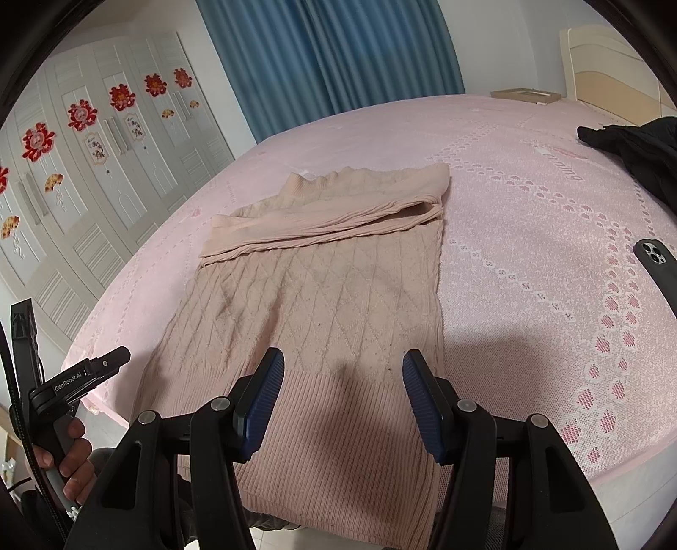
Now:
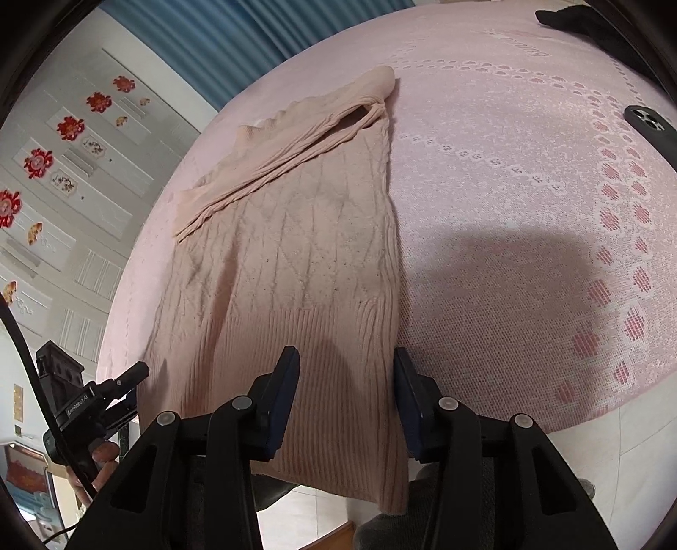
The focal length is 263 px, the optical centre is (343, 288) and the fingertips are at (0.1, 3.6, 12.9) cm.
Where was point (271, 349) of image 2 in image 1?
[314, 409]
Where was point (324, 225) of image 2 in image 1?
[380, 309]
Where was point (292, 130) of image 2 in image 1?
[351, 201]
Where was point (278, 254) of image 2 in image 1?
[333, 322]
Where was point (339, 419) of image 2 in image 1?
[375, 479]
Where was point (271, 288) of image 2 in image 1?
[323, 353]
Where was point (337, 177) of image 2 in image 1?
[392, 265]
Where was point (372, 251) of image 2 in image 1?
[428, 346]
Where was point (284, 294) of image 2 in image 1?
[335, 361]
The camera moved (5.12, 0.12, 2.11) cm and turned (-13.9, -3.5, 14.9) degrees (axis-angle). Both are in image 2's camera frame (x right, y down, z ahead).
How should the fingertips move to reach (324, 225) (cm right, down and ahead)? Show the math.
Same point in image 1: (380, 309)
Lens distortion: small
Corrected for the turn = (380, 309) rotated by (13.9, 3.5, -14.9) degrees = (393, 233)
Disparity in x = 393 - 324 = 69 px
Pixels from centre = 393 - 343 = 50 px
Depth = (focal length * move right - pixels from centre * move ahead) / disparity = (263 * 5.12 - 50 * 2.11) / 69 = (1346.56 - 105.5) / 69 = 1241.06 / 69 = 18.0 cm
Right of the camera = (x - centre x) * depth / focal length = (324 - 343) * 18.0 / 263 = -1.3 cm
Down from the camera = (y - centre y) * depth / focal length = (225 - 288) * 18.0 / 263 = -4.3 cm
From the fingertips = (right, down, depth) - fingertips = (-1.3, -4.3, 18.0) - (0.1, 3.6, 12.9) = (-1.4, -7.9, 5.1) cm
Between the fingers? no
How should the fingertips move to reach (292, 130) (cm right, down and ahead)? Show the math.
Same point in image 1: (351, 201)
Lens distortion: too large to triangulate
Depth by eye ≈ 26.7 cm
Right of the camera ≈ -6.0 cm
Down from the camera ≈ -18.7 cm
From the fingertips = (right, down, depth) - fingertips = (-6.0, -18.7, 26.7) - (0.1, 3.6, 12.9) = (-6.1, -22.3, 13.8) cm
Between the fingers? no
